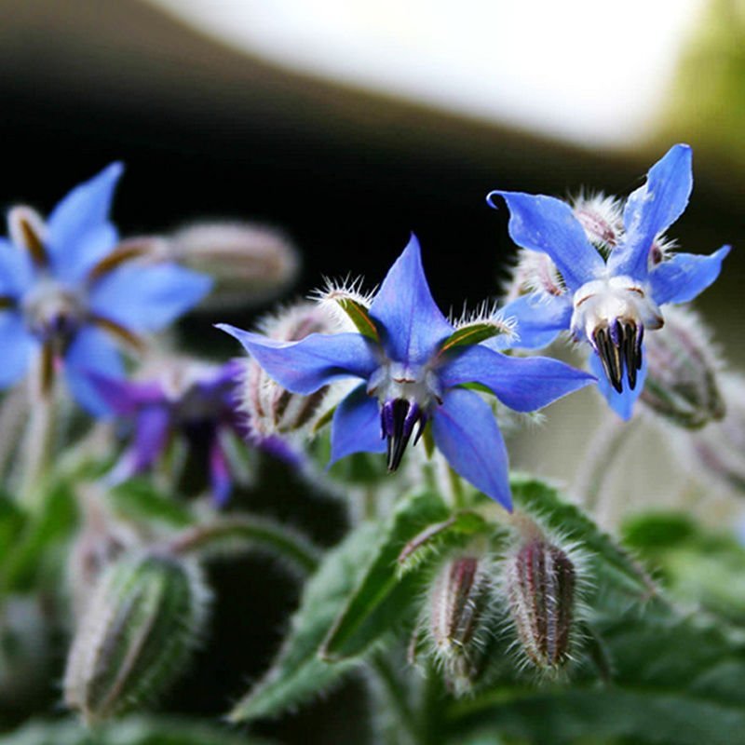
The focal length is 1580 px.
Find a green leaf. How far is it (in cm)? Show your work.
Location: (311, 631)
Edges: (266, 715), (369, 523)
Apparent size = sqrt((369 - 266)^2 + (715 - 523)^2) = 218 px
Physical size: about 1.6 cm
Depth = focal length * physical size / apparent size = 1580 * 1.6 / 218 = 11.6 cm
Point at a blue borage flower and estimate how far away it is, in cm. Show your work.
Location: (416, 379)
Edges: (218, 326), (589, 382)
Apparent size = sqrt((589 - 218)^2 + (382 - 326)^2) = 375 px
Physical size: about 2.4 cm
Depth = focal length * physical size / apparent size = 1580 * 2.4 / 375 = 10.1 cm
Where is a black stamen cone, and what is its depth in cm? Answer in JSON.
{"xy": [620, 353], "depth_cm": 9.7}
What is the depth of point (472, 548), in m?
0.11
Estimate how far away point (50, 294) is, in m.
0.14
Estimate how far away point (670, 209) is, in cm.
9.5
